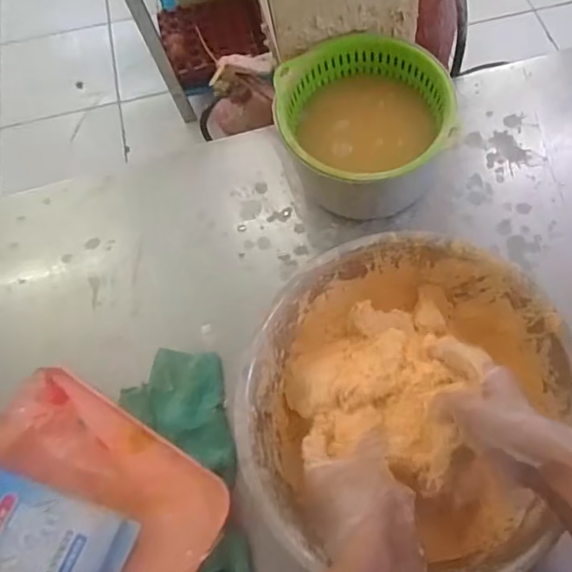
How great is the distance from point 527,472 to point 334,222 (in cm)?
42.0

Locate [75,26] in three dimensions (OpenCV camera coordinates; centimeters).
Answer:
(-75.0, -95.3, 200.3)

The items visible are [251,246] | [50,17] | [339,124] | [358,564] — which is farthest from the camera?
[50,17]

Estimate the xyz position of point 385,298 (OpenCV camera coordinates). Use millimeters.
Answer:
(124, 13, 649)

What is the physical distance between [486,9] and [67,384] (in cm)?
202.4

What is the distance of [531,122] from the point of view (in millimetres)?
764

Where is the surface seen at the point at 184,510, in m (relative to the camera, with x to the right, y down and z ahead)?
(-0.101, 0.237, 0.643)

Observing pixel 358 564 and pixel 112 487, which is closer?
pixel 358 564

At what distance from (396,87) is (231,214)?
29.7 centimetres

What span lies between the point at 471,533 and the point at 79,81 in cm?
192.4

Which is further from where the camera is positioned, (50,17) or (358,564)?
(50,17)

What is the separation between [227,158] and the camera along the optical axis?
82.3cm

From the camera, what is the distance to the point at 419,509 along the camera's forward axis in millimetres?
554

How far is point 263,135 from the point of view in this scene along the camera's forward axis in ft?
2.70

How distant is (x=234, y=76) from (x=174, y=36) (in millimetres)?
981

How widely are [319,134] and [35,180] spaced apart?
1459mm

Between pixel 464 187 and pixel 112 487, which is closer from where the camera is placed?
pixel 112 487

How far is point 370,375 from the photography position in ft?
1.86

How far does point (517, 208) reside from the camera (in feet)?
2.39

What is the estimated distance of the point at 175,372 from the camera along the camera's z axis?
2.342 ft

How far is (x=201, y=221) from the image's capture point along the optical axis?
2.601 feet

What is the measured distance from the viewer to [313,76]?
2.300 feet

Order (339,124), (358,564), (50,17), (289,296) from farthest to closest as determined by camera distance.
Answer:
(50,17)
(339,124)
(289,296)
(358,564)
